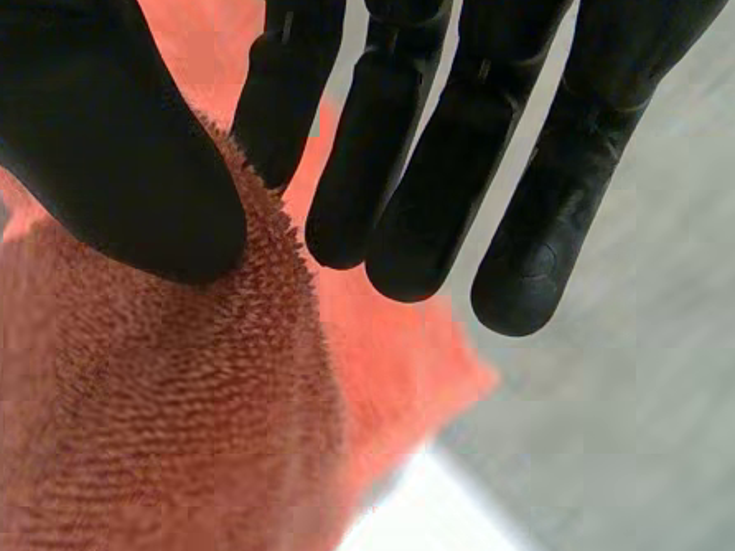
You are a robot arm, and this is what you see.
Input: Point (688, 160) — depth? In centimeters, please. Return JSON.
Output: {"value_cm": 53.1}
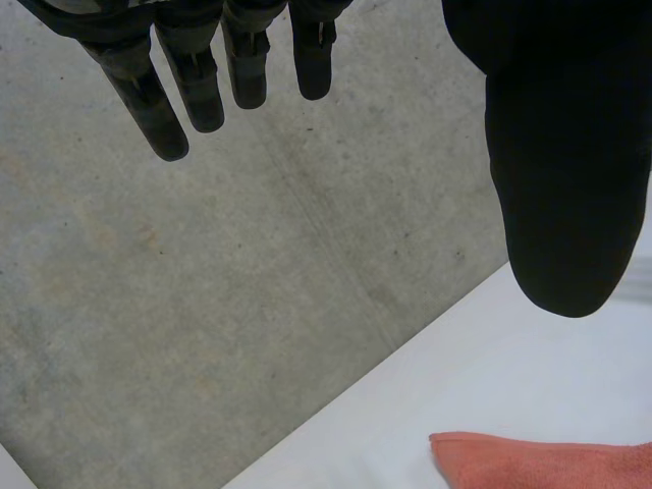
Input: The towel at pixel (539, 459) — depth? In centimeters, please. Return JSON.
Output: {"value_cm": 37.3}
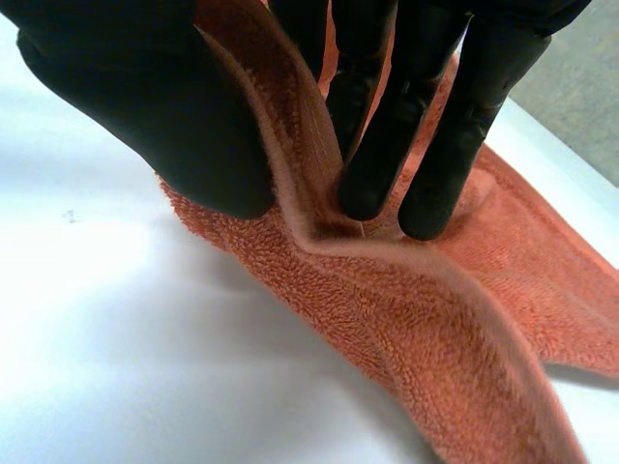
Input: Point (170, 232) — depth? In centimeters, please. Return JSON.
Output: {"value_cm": 16.5}
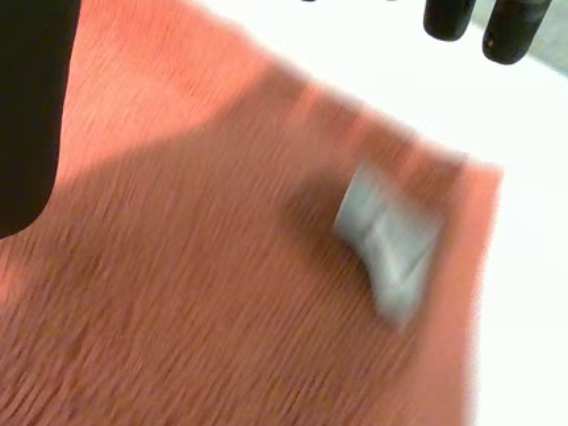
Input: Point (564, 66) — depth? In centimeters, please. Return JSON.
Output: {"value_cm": 48.9}
